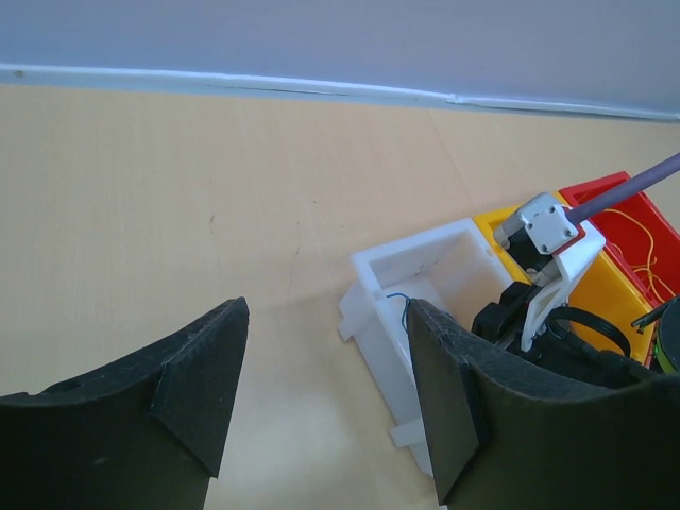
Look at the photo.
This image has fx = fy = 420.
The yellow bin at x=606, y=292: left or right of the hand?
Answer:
right
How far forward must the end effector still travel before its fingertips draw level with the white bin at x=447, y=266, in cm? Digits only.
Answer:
14.4
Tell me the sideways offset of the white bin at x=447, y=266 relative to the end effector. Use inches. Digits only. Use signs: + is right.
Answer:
3.9
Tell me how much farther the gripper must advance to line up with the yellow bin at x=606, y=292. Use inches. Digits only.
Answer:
5.1
